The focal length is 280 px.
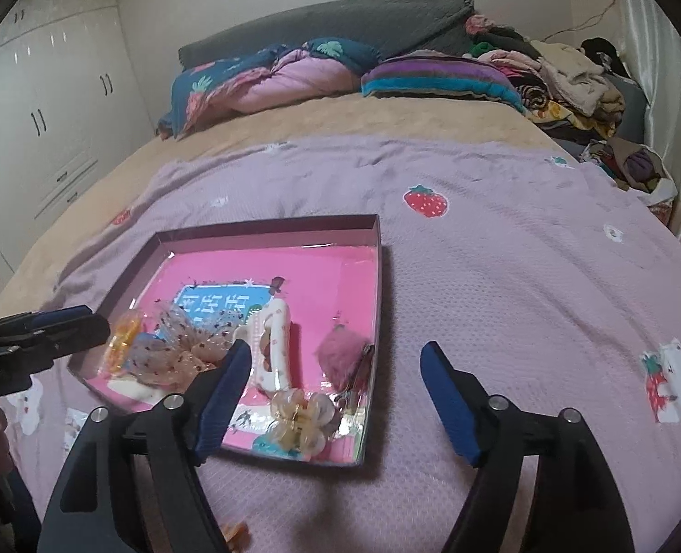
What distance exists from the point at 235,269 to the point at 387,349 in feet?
0.628

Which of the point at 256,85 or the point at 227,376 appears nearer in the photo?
the point at 227,376

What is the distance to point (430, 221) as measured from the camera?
0.302 metres

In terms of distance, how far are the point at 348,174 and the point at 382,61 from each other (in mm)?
913

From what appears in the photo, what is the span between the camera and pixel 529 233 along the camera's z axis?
0.264 metres

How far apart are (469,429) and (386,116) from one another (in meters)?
0.782

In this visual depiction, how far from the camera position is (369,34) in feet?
4.239

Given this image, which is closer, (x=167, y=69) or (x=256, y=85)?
(x=256, y=85)

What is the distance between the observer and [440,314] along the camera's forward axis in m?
0.217

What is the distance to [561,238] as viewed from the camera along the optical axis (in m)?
0.249

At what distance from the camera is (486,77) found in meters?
0.742

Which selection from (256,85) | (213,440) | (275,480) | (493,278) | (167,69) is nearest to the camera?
(213,440)

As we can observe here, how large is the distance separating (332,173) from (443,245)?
22.9 cm

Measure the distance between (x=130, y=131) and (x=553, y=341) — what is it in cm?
306.3

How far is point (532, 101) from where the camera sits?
93.0 centimetres

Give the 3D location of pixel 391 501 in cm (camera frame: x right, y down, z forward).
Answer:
(3.2, 13.6, 12.8)

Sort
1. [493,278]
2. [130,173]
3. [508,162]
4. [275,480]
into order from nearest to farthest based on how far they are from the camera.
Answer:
[275,480] < [493,278] < [508,162] < [130,173]

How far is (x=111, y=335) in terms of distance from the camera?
0.800 feet

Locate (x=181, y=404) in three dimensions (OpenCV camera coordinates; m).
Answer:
(-0.048, 0.039, 0.068)

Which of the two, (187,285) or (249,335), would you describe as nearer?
(249,335)

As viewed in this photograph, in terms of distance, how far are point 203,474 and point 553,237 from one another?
40.4 cm

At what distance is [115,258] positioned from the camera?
35.0cm

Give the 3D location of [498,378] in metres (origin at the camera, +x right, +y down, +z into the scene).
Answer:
(0.113, 0.073, 0.169)
